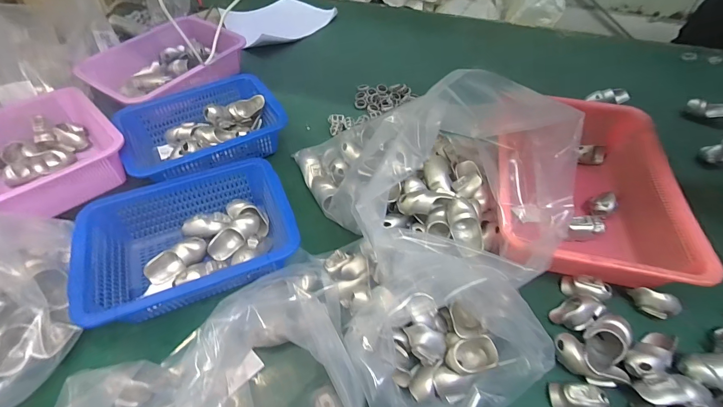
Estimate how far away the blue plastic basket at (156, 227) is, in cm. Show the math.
Opposite edges: (67, 288), (296, 220)
Actual size ≈ 34.2 cm
Size in pixels = √((296 - 67)² + (288 - 220)²) = 239 px
Focal length ≈ 350 px
Distance = focal length × actual size / size in pixels = 350 × 34.2 / 239 = 50.1 cm
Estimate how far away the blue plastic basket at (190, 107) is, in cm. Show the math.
Opposite edges: (119, 155), (287, 116)
Actual size ≈ 31.4 cm
Size in pixels = √((287 - 119)² + (155 - 116)²) = 172 px
Distance = focal length × actual size / size in pixels = 350 × 31.4 / 172 = 63.9 cm
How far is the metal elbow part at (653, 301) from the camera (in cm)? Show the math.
Opposite edges: (626, 293), (682, 308)
Actual size ≈ 7.9 cm
Size in pixels = √((682 - 626)² + (308 - 293)²) = 58 px
Distance = focal length × actual size / size in pixels = 350 × 7.9 / 58 = 47.7 cm
